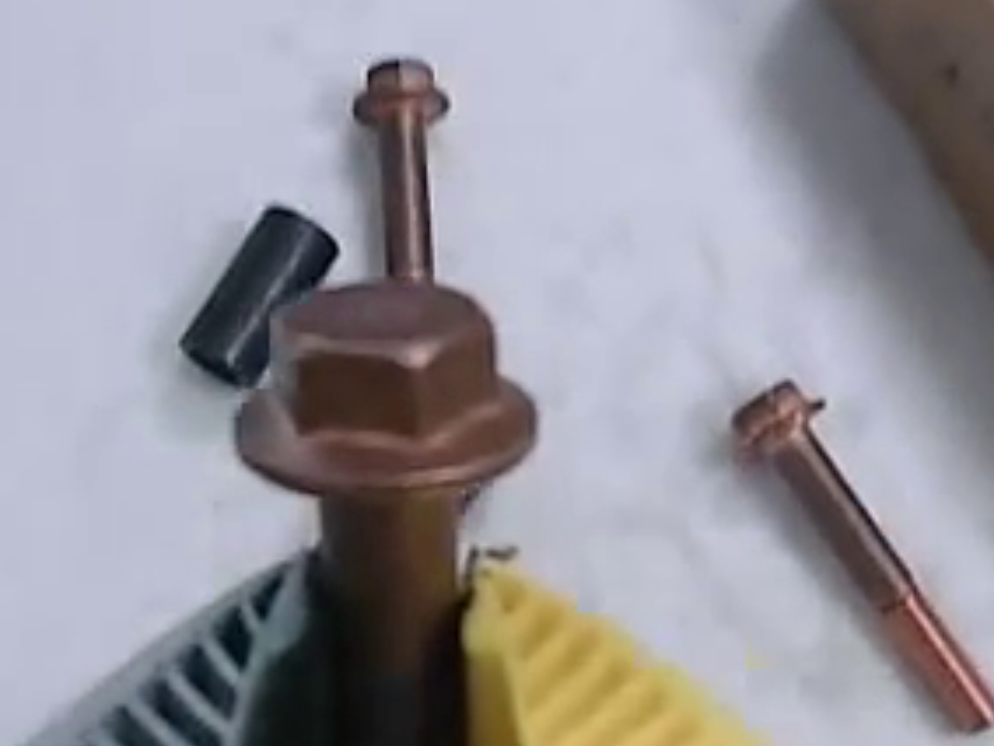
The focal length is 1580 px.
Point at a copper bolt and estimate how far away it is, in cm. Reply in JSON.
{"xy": [771, 429], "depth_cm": 30.6}
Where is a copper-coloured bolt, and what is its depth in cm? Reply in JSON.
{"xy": [390, 411], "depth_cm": 11.0}
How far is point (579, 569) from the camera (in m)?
0.31
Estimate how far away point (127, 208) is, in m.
0.33
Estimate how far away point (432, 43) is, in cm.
34.9
